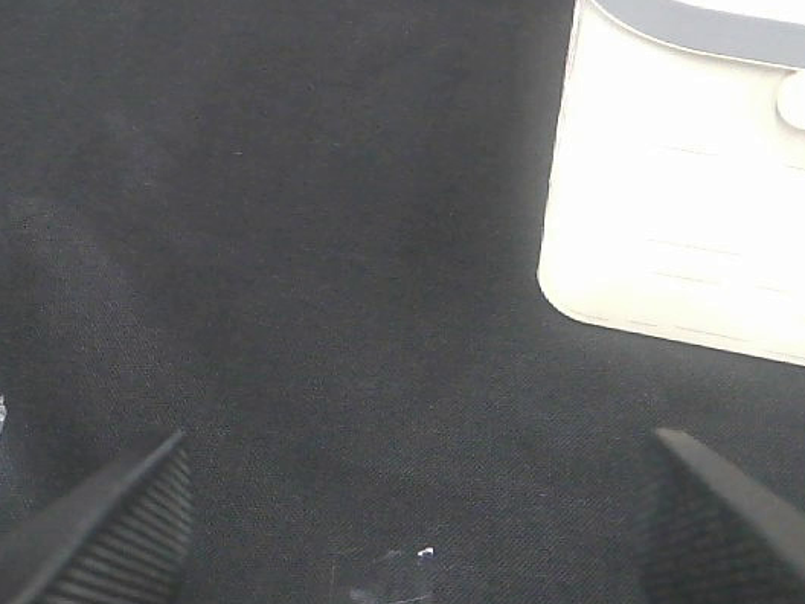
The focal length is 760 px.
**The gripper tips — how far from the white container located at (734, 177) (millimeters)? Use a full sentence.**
The gap from the gripper tips to the white container located at (734, 177) is around 267 mm.

